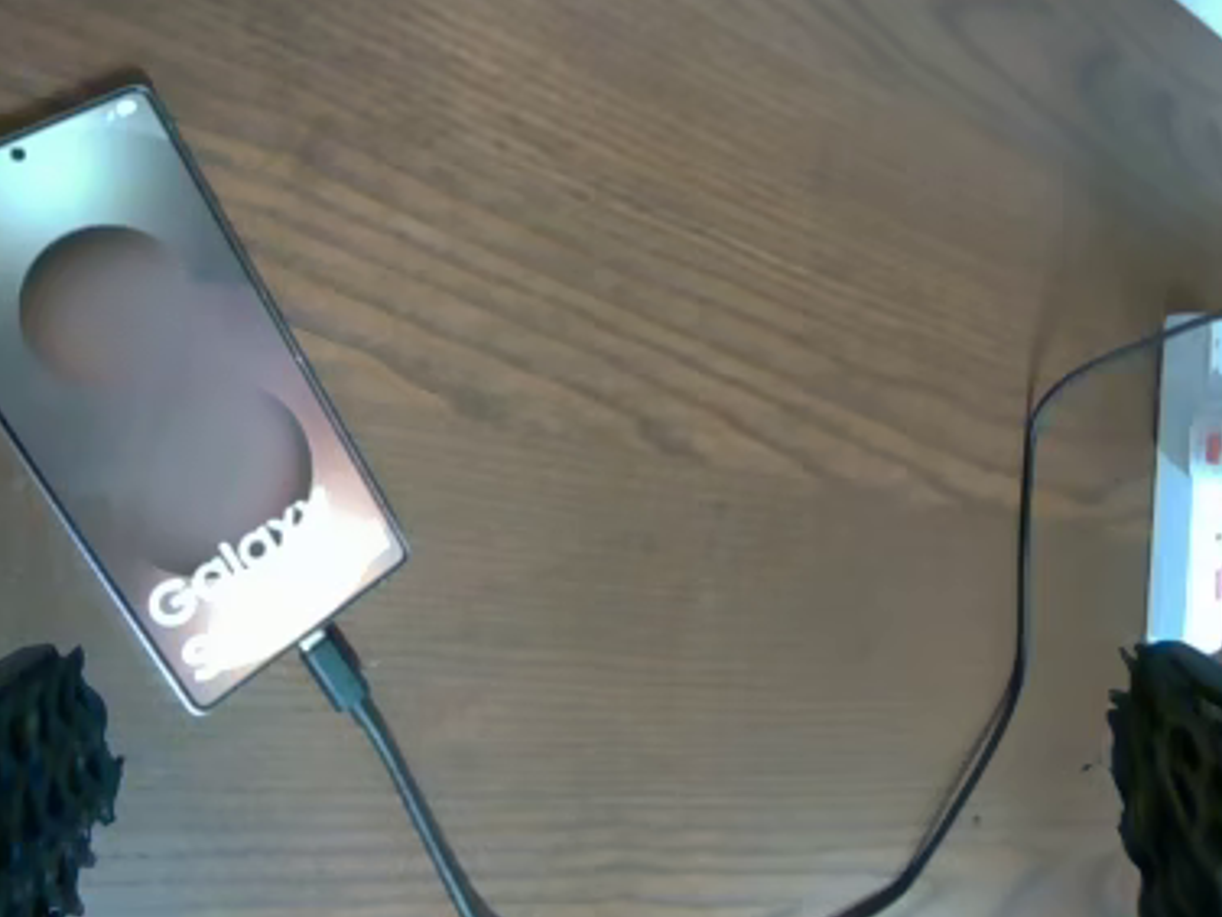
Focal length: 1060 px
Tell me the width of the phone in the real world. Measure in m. 0.077
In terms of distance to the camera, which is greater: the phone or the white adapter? white adapter
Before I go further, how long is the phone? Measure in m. 0.160
